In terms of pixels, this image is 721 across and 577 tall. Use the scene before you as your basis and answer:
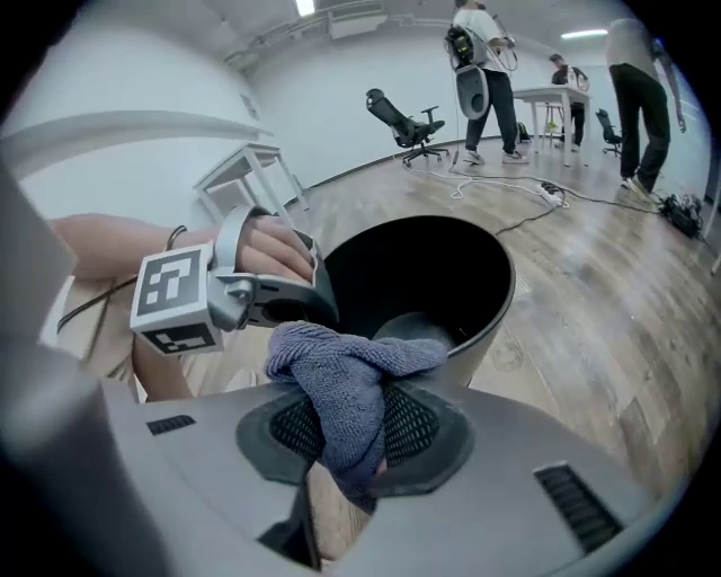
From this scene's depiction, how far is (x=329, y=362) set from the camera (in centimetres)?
7.0

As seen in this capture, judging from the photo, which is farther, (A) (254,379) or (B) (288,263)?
(A) (254,379)

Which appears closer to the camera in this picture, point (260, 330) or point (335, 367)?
point (335, 367)

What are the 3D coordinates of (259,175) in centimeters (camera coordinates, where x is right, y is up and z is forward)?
(-70.1, 78.0, 98.1)

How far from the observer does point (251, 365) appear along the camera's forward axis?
0.463m

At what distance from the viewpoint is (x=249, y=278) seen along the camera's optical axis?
0.376 ft

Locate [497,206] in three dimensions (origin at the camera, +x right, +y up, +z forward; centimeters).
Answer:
(64.3, 36.7, 62.3)

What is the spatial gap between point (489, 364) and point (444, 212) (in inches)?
27.65

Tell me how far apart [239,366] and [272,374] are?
586mm

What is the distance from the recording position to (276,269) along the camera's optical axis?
5.20 inches

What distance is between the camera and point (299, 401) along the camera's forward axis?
0.063 m

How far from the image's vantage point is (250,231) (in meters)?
0.133

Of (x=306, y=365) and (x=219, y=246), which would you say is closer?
(x=306, y=365)

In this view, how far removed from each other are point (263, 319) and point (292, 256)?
8.1cm

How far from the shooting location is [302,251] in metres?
0.165

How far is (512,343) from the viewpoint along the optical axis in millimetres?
266

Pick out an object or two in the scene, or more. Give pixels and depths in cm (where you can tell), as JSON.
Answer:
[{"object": "office chair", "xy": [404, 118]}, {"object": "bunched blue cloth", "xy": [343, 383], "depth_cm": 6.7}]

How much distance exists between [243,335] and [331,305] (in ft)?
2.038
